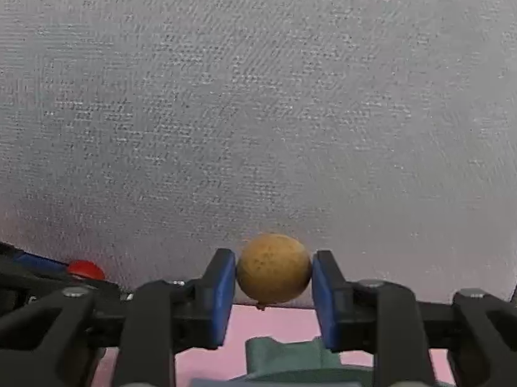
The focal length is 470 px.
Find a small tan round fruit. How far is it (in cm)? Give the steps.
Location: (274, 277)
Edge pixels: (273, 233), (273, 304)
Span in pixels = 304 - 233 = 71 px
Actual span: about 2.1 cm
Distance = focal length * actual span / span in pixels = 470 * 2.1 / 71 = 13.9 cm
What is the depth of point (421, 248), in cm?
28.7
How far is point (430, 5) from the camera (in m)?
0.240
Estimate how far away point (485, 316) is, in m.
0.081
